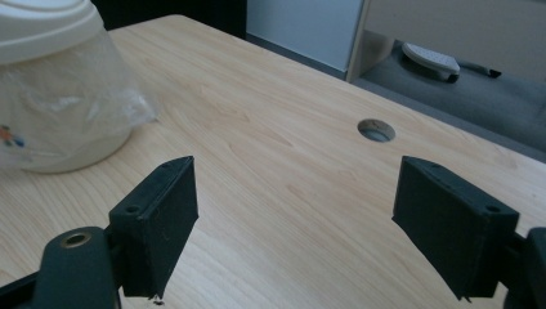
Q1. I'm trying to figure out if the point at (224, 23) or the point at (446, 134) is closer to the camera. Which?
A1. The point at (446, 134)

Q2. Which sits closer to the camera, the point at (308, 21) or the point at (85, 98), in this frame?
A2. The point at (85, 98)

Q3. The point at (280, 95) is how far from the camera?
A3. ~420 millimetres

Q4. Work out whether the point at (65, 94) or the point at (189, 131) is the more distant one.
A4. The point at (189, 131)

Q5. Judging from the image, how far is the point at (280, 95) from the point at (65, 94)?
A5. ~265 millimetres

